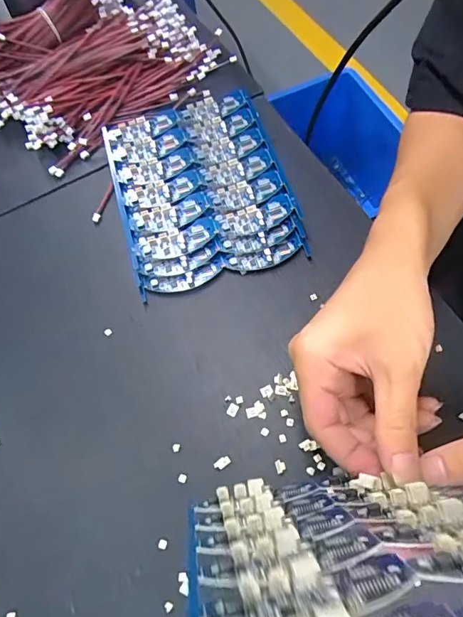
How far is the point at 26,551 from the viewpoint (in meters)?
0.30

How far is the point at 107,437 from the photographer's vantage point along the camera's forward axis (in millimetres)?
320

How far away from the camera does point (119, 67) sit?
448mm

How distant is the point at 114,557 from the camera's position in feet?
0.95

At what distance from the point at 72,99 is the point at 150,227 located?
0.565 feet

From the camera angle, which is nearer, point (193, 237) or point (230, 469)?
point (230, 469)

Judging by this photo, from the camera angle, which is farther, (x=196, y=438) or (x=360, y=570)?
(x=196, y=438)

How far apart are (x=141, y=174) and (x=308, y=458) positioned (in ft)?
0.87

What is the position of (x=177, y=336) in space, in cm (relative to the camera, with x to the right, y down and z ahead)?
(-4.1, 2.1, 35.1)

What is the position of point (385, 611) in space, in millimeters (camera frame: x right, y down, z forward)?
(42, 82, 125)

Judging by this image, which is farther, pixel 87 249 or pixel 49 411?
pixel 87 249

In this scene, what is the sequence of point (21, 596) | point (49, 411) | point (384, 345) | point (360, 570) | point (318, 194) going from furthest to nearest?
point (318, 194)
point (49, 411)
point (21, 596)
point (384, 345)
point (360, 570)

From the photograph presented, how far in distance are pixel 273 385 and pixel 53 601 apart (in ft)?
0.62

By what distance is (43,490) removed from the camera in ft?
1.01

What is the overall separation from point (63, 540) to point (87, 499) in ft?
0.09

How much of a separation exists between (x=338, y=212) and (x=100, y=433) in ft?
0.82

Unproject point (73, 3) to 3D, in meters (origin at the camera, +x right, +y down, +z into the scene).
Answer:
(-0.157, -0.304, 0.450)

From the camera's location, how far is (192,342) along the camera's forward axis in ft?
1.14

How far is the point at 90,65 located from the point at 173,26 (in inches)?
3.74

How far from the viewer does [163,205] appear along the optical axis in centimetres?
37.3

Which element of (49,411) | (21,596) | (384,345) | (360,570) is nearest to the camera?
(360,570)

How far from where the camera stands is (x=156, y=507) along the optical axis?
0.30m

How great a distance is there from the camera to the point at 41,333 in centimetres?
35.6
